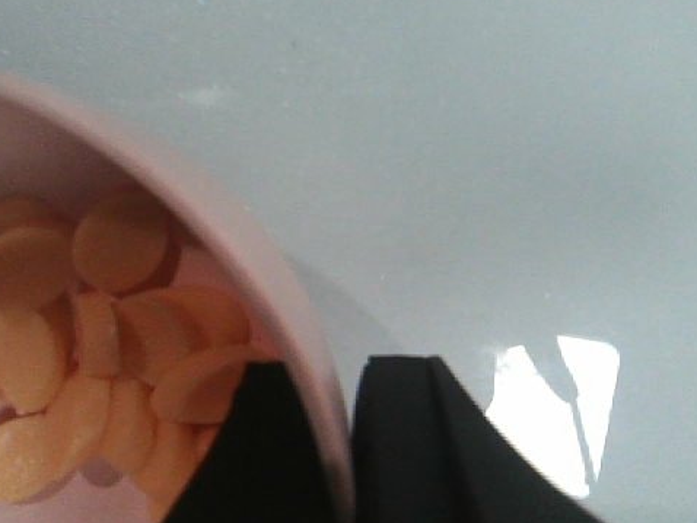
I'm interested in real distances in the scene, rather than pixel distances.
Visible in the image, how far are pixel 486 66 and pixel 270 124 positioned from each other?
0.170 feet

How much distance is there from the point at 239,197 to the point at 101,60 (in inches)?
1.88

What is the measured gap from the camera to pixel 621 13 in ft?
0.522

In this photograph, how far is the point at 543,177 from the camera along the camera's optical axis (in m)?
0.167

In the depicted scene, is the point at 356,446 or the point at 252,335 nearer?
the point at 356,446

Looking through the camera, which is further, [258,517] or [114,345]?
[114,345]

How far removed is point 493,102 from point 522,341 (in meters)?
0.057

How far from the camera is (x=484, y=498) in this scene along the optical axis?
0.076 m

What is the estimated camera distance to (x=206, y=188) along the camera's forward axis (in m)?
0.164

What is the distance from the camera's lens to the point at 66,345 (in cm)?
15.6

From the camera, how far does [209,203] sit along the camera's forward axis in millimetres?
160

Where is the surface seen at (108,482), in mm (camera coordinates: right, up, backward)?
(-53, -48, -160)

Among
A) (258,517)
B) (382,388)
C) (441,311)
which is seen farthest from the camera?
(441,311)

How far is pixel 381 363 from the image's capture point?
0.112 metres

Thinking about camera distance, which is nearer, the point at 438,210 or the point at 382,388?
the point at 382,388

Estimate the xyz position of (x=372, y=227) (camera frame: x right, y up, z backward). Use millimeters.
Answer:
(6, 8, -172)

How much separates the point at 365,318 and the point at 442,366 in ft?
0.215

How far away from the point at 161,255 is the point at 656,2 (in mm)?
121

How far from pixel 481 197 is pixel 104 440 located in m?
0.101

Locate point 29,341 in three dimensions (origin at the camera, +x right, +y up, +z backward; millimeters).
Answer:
(-68, -17, -153)

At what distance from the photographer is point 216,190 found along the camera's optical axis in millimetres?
167

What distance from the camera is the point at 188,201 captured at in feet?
0.509

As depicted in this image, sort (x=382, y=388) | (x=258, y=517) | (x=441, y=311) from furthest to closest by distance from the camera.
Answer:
1. (x=441, y=311)
2. (x=382, y=388)
3. (x=258, y=517)
